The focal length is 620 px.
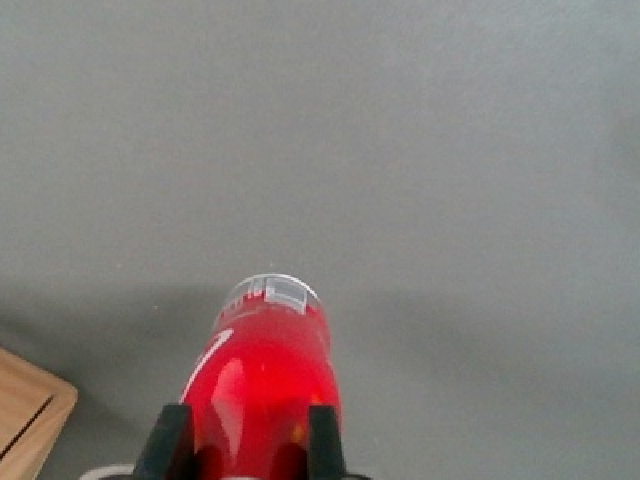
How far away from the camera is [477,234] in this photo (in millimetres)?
436

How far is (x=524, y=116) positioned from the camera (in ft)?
1.380

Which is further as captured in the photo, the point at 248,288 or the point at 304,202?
the point at 304,202

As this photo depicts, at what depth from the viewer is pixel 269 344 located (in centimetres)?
19.4

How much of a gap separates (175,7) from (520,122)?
0.241 meters

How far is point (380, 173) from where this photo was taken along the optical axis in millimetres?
422

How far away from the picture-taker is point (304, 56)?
1.318 feet

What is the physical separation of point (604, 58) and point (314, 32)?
0.633 feet

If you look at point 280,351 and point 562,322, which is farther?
point 562,322

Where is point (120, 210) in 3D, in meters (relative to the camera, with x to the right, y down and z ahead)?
(-0.136, -0.020, 0.414)

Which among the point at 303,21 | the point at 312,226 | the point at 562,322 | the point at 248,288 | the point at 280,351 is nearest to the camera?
the point at 280,351

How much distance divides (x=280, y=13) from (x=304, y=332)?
0.248 meters

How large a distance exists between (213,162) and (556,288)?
257 mm

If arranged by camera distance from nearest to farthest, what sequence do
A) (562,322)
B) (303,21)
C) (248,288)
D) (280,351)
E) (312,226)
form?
(280,351) < (248,288) < (303,21) < (312,226) < (562,322)

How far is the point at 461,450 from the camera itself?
471 millimetres

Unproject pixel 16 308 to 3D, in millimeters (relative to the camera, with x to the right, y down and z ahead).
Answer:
(-214, 48, 423)

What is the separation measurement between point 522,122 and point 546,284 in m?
0.116

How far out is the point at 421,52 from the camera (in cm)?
40.7

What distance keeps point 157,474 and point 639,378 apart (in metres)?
0.443

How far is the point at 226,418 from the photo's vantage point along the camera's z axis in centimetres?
15.7

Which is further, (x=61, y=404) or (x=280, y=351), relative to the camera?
(x=61, y=404)

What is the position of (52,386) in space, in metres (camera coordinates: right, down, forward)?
(-0.186, 0.102, 0.418)

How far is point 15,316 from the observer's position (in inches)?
16.68
